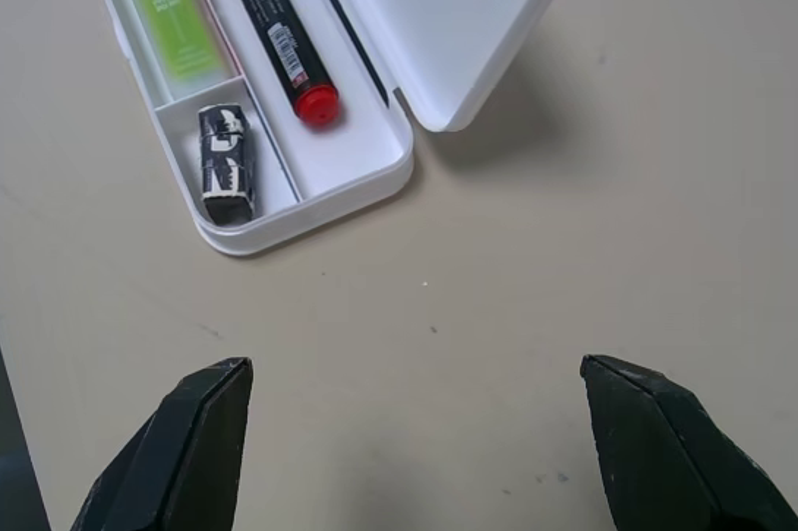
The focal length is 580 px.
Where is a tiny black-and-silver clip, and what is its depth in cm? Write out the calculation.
Pixel: (224, 164)
Endpoints: (223, 104), (229, 222)
Apparent size = √((229 - 223)² + (222 - 104)²) = 118 px
True size ≈ 4.6 cm
Distance = focal length · true size / apparent size = 580 · 4.6 / 118 = 22.6 cm
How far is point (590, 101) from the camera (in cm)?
23.2
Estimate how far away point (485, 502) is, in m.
0.192
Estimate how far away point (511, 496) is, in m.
0.192
